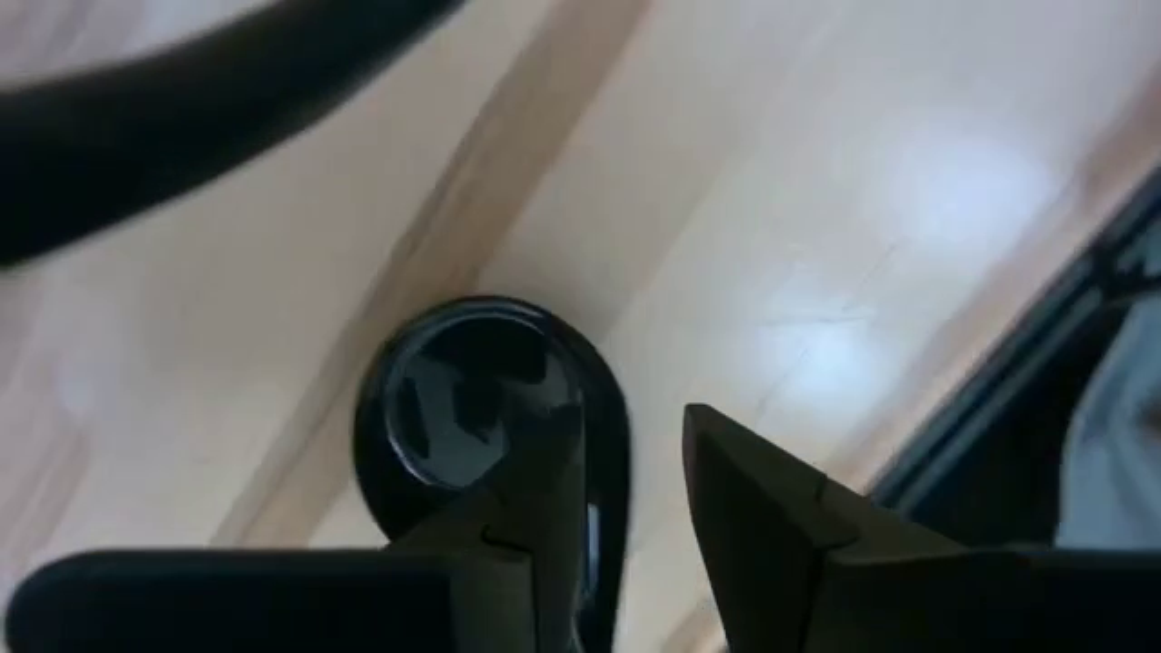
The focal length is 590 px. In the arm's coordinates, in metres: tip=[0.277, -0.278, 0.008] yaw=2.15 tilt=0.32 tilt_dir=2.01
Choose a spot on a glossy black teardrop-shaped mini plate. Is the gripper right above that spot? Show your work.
Glossy black teardrop-shaped mini plate: pixel (490, 427)
Going straight down, the gripper lands at: (610, 397)
Offset right in the image ~ -0.025 m
Offset up in the image ~ -0.003 m
Image right, in the arm's axes = (cos(yaw), sin(yaw)) = (cos(2.15), sin(2.15)) = (-0.547, 0.837)
Image up, in the arm's axes = (-sin(yaw), cos(yaw)) = (-0.837, -0.547)
Move = offset right * image right + offset up * image up = -0.025 * (-0.547, 0.837) + (-0.003) * (-0.837, -0.547) = (0.016, -0.019) m
New position = tip + move = (0.277, -0.278) + (0.016, -0.019) = (0.293, -0.297) m
Distance to move = sqrt(0.016**2 + (-0.019)**2) = 0.025 m
Lined up (within 0.02 m)? 0.025 >= 0.02, so no
